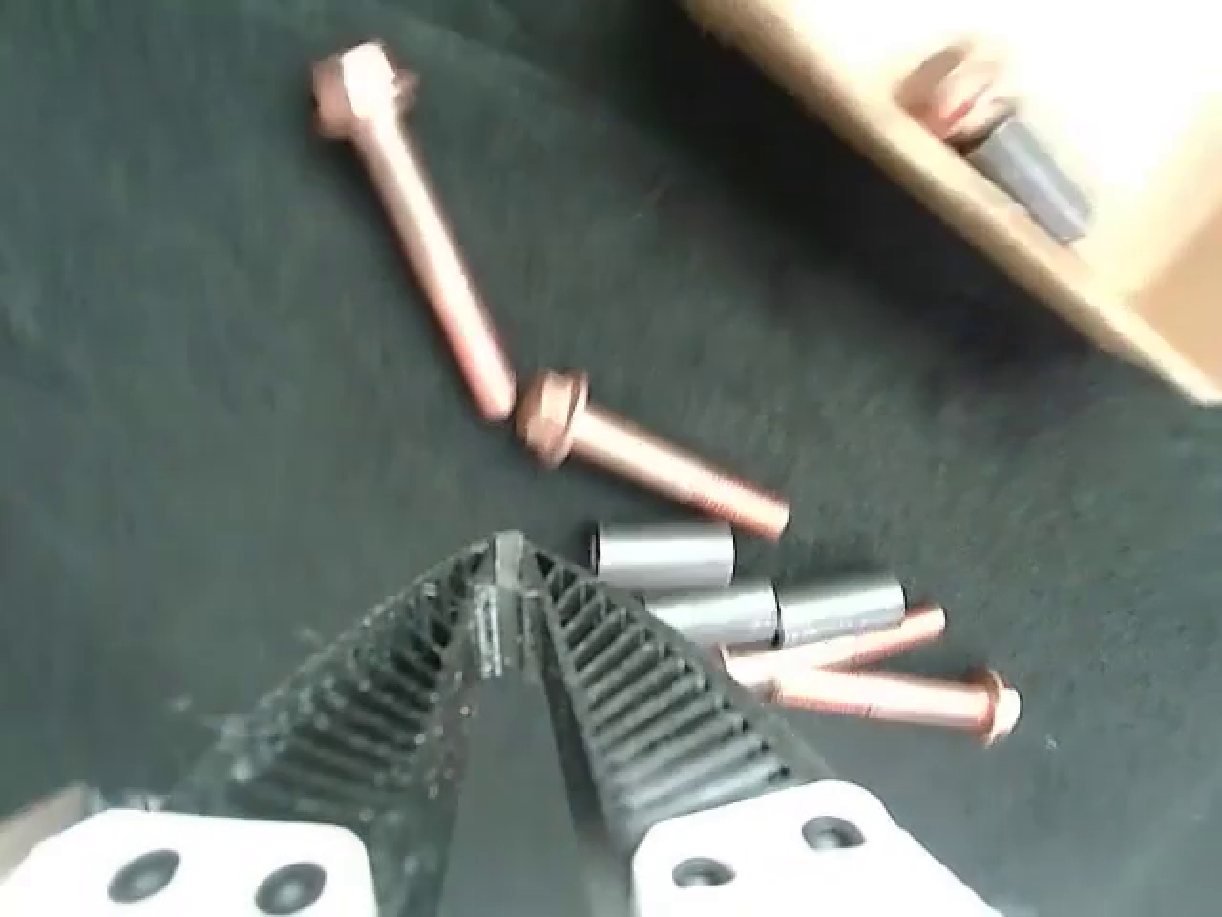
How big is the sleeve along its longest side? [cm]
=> 3.4 centimetres
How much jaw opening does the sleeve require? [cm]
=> 1.6 centimetres
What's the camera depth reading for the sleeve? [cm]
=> 19.9 centimetres
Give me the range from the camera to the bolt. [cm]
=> 19.0 centimetres
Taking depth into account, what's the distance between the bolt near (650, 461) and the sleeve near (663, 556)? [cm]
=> 2.4 centimetres
